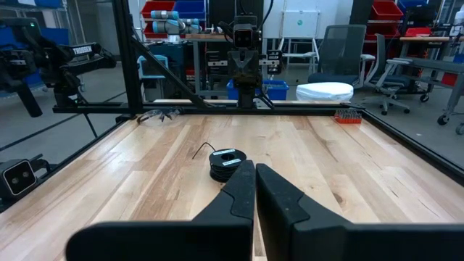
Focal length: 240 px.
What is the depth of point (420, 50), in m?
3.611
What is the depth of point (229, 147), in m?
0.538
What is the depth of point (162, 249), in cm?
3.6
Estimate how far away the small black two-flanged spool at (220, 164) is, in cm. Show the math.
Physical size ≈ 6.5 cm
Edges: (210, 177), (234, 149)
Size in pixels = √((234 - 210)² + (177 - 149)²) = 37 px
Depth = focal length × physical size / size in pixels = 240 × 6.5 / 37 = 42.2 cm
